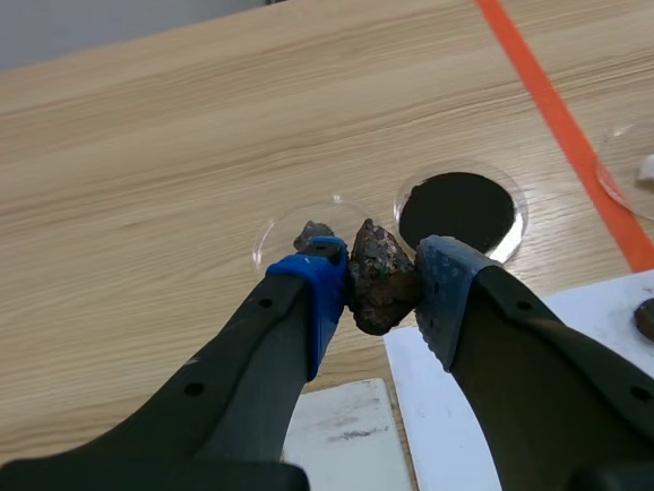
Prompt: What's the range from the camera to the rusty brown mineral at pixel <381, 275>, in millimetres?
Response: Roughly 136 millimetres.

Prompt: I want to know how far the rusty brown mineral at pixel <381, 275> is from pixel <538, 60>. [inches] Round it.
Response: Around 13 inches.

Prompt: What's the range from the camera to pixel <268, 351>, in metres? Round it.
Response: It's roughly 0.09 metres from the lens.

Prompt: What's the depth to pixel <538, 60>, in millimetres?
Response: That's 375 millimetres.

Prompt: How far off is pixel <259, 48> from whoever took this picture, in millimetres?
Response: It's about 452 millimetres away.

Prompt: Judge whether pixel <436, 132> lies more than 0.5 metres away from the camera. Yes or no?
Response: No.

